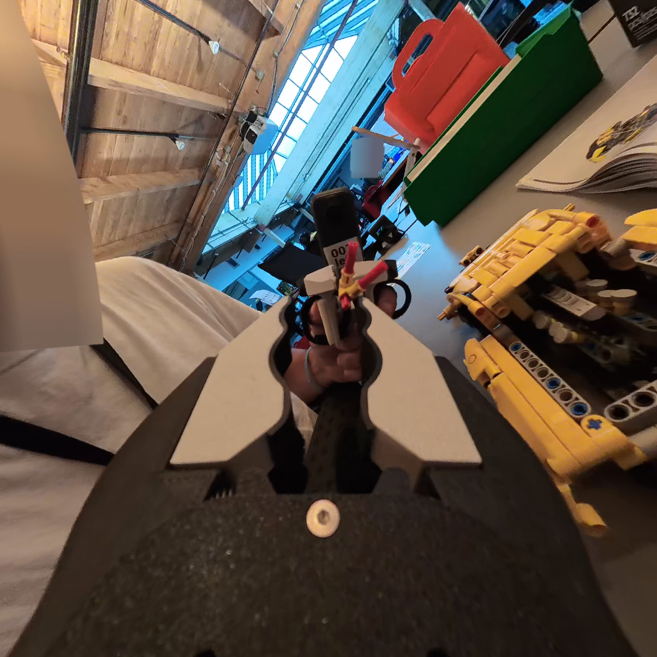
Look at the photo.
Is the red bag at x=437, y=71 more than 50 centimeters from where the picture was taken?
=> Yes.
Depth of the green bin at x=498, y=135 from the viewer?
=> 42.5 centimeters.
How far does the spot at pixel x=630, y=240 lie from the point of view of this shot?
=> 13.1 centimeters.
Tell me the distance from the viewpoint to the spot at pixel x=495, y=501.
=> 5.6 centimeters.
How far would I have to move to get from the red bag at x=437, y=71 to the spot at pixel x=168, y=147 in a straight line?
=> 468.7 centimeters.
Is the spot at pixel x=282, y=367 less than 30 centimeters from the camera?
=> Yes.
